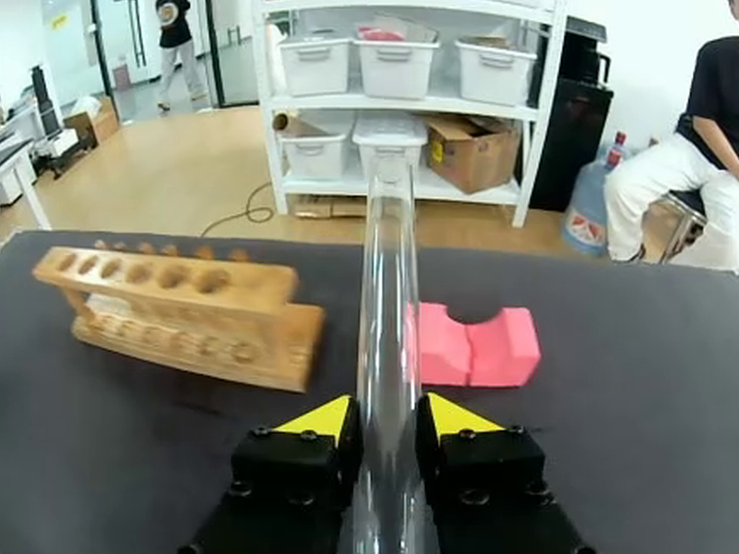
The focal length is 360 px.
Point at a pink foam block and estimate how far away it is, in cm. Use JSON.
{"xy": [445, 347], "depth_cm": 22.0}
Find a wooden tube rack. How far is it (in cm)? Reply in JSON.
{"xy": [245, 310], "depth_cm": 17.3}
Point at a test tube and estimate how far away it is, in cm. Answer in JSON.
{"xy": [389, 502], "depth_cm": 9.1}
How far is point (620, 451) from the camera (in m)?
0.196
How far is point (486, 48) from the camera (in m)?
1.079
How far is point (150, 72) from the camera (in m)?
3.161
